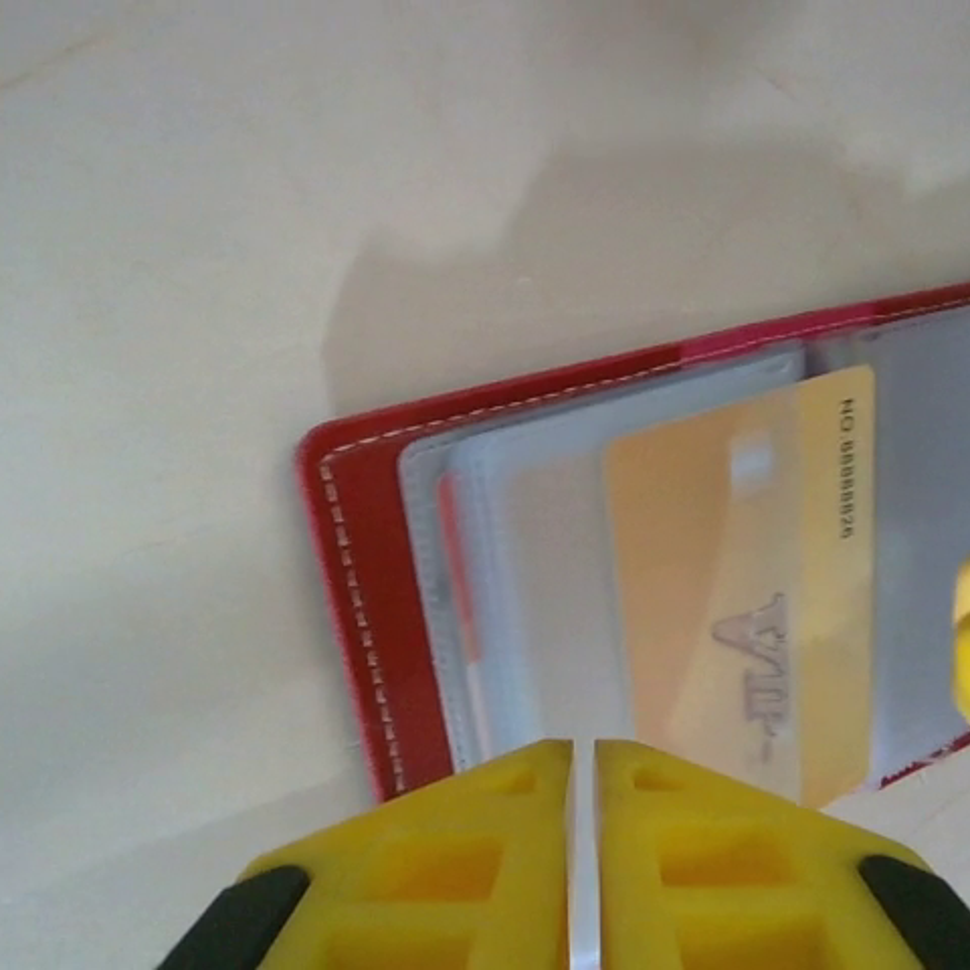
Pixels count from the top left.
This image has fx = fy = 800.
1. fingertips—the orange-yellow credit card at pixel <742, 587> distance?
1.9 in away.
